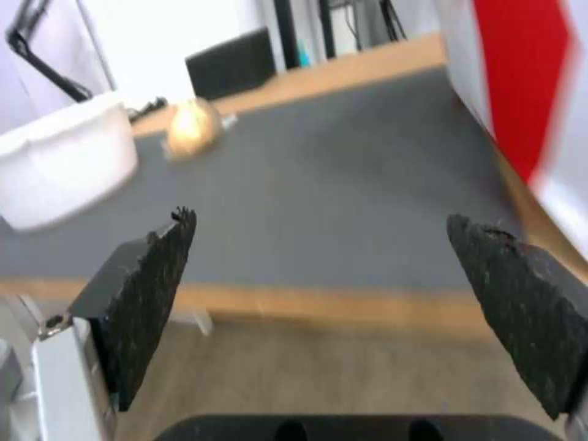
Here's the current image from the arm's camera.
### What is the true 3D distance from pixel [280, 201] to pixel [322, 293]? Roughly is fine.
11 cm.

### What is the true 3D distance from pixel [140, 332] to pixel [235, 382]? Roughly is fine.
115 cm.

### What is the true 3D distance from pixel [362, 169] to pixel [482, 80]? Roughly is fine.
12 cm.

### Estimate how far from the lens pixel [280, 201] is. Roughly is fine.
30 cm.

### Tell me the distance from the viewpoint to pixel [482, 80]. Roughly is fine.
19 cm.

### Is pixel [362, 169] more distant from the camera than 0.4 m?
No.

